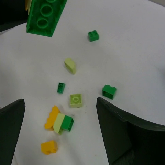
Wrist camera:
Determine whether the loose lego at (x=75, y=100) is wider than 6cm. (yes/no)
No
